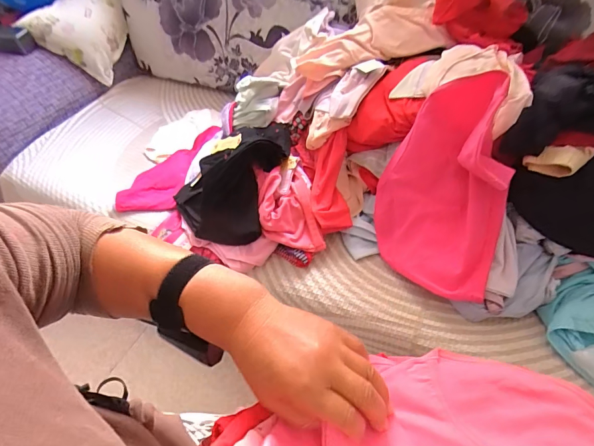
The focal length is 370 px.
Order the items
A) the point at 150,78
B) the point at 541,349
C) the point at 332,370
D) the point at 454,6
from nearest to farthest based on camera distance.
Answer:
the point at 332,370 → the point at 541,349 → the point at 454,6 → the point at 150,78

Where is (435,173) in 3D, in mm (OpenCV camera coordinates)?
(201, -72, 539)

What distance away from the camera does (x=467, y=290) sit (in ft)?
1.641

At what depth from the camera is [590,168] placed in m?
0.468

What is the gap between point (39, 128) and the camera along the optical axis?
0.941 meters

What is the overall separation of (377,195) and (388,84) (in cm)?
19.5

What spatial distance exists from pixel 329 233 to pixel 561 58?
17.10 inches

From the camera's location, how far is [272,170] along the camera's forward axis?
63.7 centimetres

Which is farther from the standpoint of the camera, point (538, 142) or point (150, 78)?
point (150, 78)

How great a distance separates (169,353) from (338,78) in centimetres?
74.7

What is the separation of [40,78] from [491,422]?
3.844 ft

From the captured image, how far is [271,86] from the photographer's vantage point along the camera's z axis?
2.523ft

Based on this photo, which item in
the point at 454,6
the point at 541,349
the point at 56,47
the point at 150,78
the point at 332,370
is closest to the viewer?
the point at 332,370

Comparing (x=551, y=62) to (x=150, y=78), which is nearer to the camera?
(x=551, y=62)

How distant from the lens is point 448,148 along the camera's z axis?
524 mm

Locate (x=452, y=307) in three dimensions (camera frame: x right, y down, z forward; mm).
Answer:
(222, 120, 530)

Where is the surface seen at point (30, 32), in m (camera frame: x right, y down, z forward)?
(-0.685, -0.490, 0.956)

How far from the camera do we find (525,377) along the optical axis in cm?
32.8

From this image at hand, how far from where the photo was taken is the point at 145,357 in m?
0.921

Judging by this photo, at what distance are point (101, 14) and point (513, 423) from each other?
1.209m

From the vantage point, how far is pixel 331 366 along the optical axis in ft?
0.934

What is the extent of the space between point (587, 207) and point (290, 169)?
43.1cm

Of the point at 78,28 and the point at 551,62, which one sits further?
the point at 78,28
